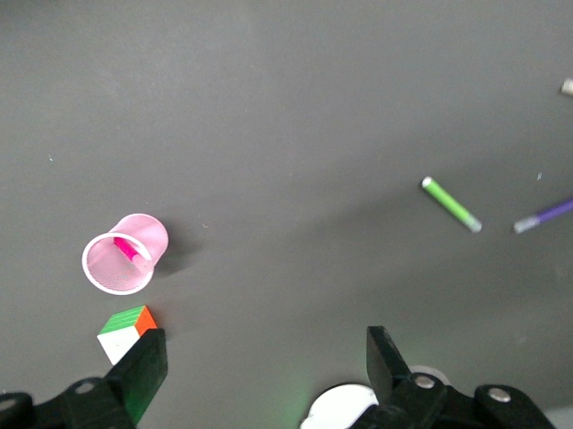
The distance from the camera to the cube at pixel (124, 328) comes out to 53.4cm.
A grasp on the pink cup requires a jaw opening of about 8.4cm.
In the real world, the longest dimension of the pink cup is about 12.5cm.
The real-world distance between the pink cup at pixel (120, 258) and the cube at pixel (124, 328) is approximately 11.2cm.
